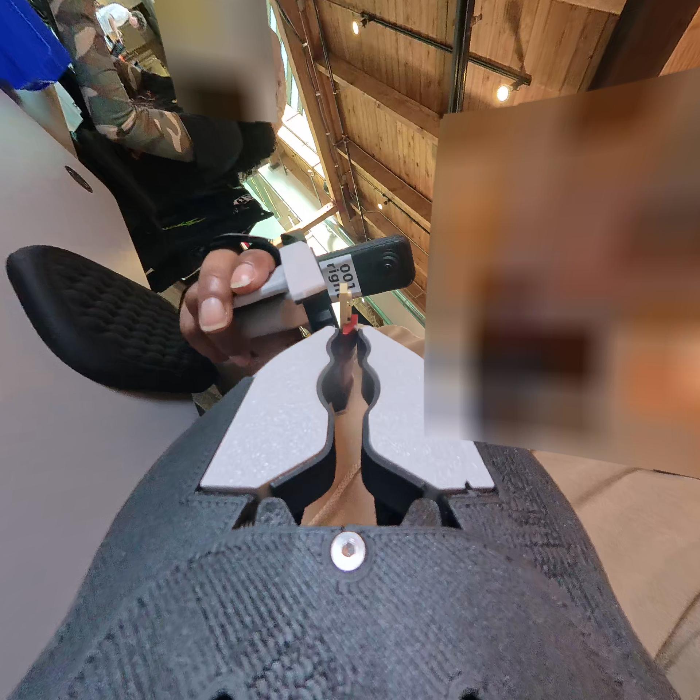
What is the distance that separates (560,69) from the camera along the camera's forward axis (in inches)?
85.08

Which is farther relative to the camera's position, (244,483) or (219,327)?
(219,327)

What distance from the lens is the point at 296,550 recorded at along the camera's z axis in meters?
0.05

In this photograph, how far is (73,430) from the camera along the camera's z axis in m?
0.16

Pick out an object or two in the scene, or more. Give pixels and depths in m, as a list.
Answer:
- tan plate (343, 303): 0.124 m

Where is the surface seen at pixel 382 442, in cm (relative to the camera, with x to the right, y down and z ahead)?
(0.8, 2.3, 7.4)

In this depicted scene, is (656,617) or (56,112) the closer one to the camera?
(656,617)

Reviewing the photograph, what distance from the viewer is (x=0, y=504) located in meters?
0.12

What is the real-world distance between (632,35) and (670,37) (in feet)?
0.59

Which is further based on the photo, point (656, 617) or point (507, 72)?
point (507, 72)

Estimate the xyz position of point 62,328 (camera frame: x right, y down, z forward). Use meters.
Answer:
(-0.181, -0.014, 0.184)

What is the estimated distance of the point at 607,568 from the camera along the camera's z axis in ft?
0.64

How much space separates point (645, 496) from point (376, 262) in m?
0.28

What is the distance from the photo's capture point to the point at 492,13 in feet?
7.58

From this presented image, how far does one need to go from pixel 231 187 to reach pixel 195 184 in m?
0.14

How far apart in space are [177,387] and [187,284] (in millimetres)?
1436

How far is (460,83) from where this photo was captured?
95.48 inches

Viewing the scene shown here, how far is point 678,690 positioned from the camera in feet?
0.51
